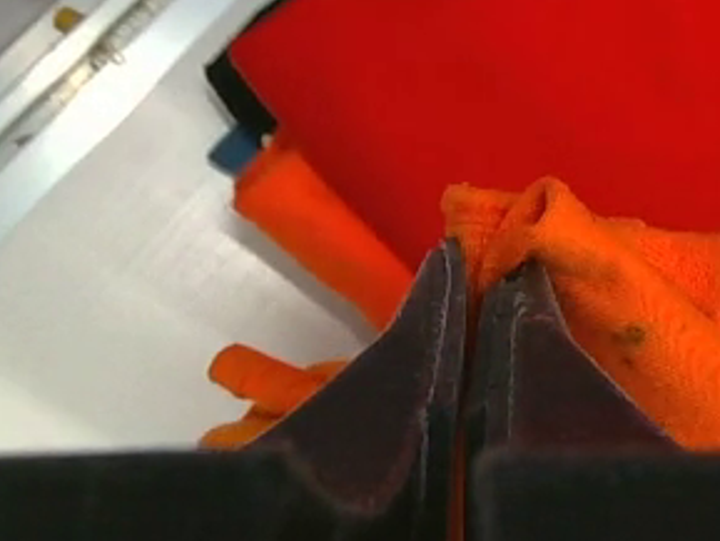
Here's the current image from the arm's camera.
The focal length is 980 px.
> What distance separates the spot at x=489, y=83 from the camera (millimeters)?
329mm
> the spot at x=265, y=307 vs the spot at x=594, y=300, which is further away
The spot at x=265, y=307
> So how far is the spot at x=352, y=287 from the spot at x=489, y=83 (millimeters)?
86mm
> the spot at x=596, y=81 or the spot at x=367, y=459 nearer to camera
The spot at x=367, y=459
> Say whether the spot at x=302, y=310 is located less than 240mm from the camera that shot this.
No
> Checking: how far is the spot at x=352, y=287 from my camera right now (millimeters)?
350mm
